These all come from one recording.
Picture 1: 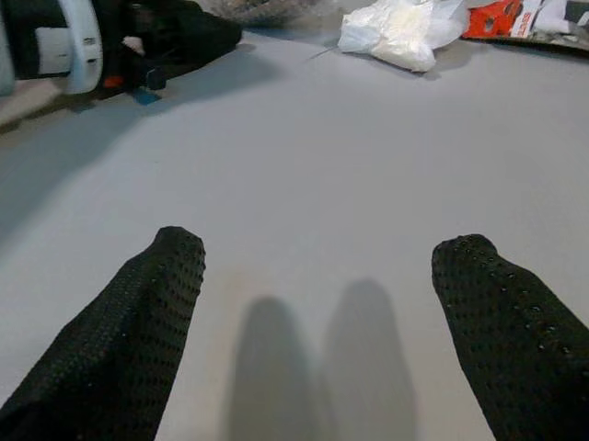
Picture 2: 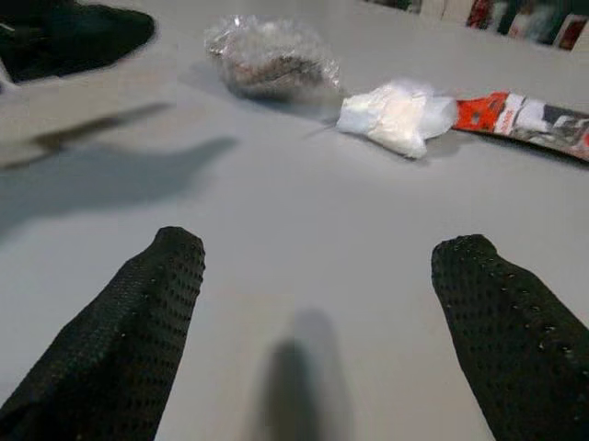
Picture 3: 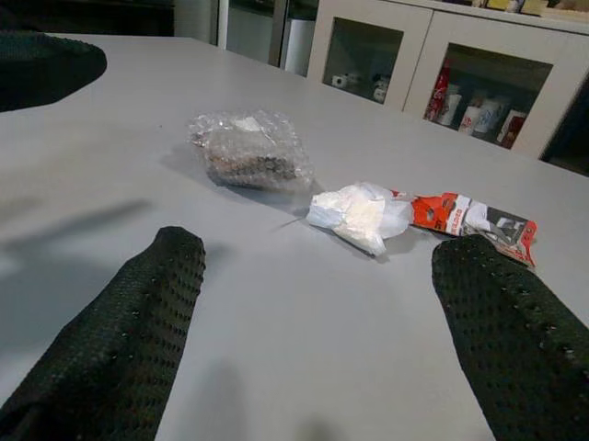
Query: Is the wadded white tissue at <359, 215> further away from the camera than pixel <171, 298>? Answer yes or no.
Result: Yes.
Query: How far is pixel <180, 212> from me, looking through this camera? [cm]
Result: 27.7
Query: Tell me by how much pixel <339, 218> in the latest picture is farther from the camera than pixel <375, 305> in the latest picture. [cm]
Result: 4.8
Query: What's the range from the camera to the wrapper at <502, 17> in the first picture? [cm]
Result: 27.2
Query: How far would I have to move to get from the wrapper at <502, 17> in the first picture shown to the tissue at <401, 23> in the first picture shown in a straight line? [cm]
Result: 10.1
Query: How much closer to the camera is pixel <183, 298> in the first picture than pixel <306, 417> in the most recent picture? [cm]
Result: 7.6
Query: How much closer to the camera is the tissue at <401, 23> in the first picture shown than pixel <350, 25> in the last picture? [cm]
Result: 85.6
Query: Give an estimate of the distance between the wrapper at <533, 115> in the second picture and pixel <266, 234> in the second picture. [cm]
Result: 24.2
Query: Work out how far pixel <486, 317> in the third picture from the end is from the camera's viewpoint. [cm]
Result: 7.4
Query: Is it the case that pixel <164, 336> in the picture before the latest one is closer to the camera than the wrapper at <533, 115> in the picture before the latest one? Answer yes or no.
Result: Yes.
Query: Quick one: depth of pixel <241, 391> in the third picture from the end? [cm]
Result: 10.6
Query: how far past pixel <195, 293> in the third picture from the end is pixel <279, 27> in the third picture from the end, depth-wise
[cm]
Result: 18.4
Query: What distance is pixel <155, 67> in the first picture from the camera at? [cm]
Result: 20.8
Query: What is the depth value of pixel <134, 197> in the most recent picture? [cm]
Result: 28.4
